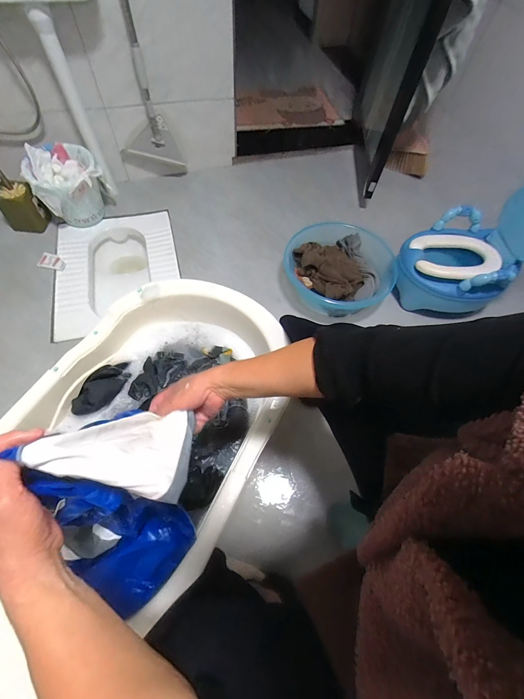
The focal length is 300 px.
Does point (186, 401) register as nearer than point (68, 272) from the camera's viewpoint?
Yes

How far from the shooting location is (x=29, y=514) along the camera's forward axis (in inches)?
9.91

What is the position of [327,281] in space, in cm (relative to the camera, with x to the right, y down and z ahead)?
(22.7, -23.6, 104.5)

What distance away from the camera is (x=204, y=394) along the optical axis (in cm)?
45.2

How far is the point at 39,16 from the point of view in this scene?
85.0cm

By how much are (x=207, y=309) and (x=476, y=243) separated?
35.57 inches

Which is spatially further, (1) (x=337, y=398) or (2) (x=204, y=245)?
(2) (x=204, y=245)

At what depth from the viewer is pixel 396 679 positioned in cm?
17.3

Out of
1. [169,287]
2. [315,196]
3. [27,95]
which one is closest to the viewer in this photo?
[169,287]

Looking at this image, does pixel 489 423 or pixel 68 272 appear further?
pixel 68 272

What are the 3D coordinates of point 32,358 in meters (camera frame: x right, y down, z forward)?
(-0.711, 0.027, 0.930)

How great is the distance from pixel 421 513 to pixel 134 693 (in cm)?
25.0

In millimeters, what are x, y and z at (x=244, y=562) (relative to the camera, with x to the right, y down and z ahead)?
(-40, 482, 679)

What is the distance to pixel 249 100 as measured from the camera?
1626 millimetres

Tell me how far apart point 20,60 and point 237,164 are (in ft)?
2.634

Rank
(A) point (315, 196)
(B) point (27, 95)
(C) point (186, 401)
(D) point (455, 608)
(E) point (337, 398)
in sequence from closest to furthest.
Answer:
(D) point (455, 608) → (E) point (337, 398) → (C) point (186, 401) → (B) point (27, 95) → (A) point (315, 196)

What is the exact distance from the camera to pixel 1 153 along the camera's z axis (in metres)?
1.142

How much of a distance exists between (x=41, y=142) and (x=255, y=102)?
111.7 centimetres

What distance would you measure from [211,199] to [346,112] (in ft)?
3.245

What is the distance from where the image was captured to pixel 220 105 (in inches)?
50.02

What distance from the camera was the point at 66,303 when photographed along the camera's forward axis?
1035 mm

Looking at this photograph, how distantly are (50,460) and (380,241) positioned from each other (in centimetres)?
112.7

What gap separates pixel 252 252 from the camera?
1.147 m
